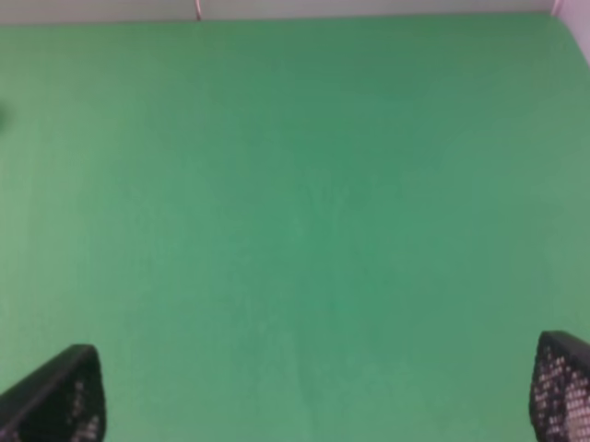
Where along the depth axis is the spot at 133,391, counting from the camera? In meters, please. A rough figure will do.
About 0.36m

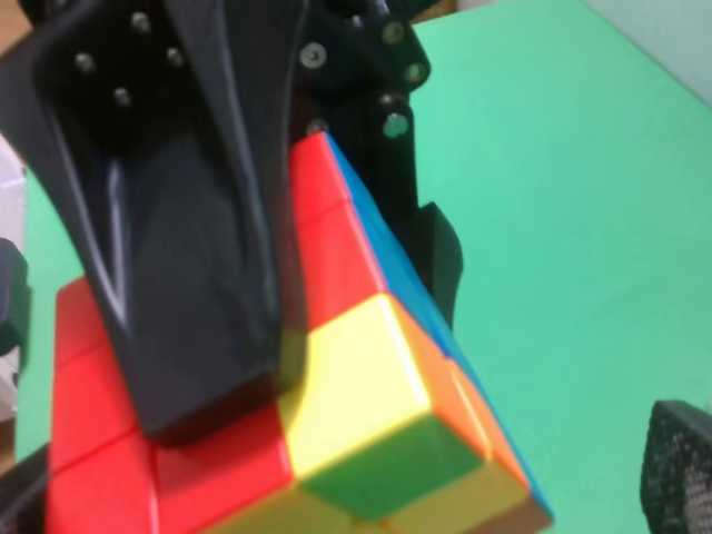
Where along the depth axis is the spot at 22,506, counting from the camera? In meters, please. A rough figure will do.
About 0.09m

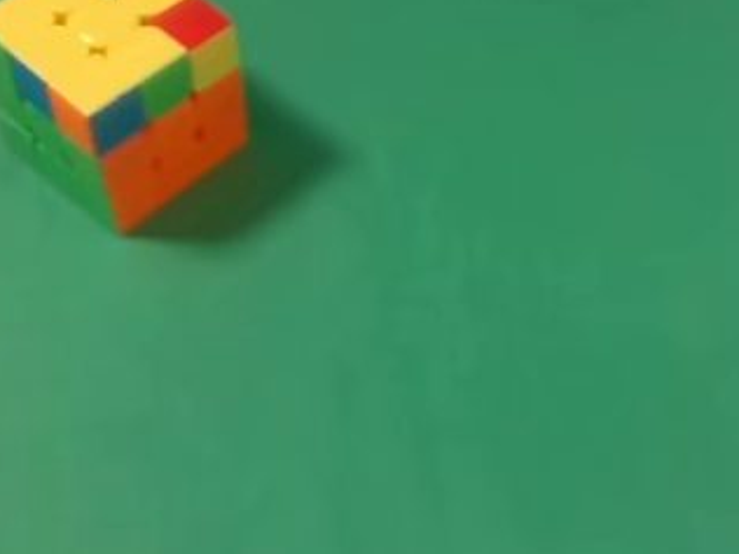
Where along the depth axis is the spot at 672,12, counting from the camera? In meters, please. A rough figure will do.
About 0.51m

